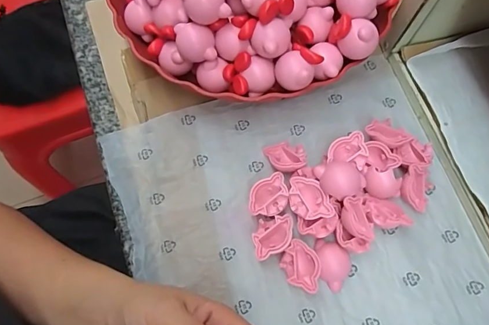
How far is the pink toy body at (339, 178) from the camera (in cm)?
28.4
